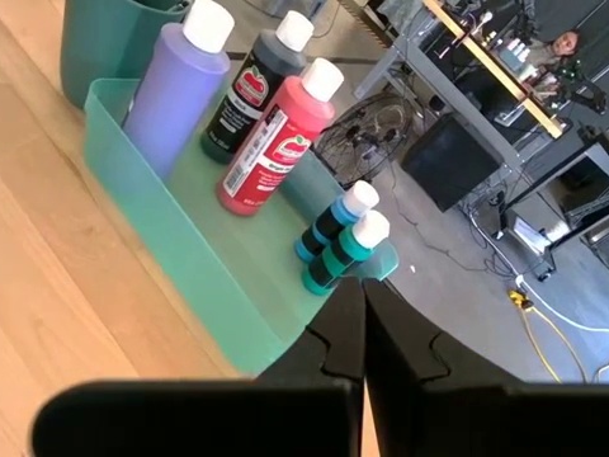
camera range to the green tray at [196, 274] (mm): 300
point [334, 364] or point [430, 137] nearer camera: point [334, 364]
point [94, 271] to the green tray at [196, 274] dist (mm): 70
depth at point [579, 79] (mm): 2813
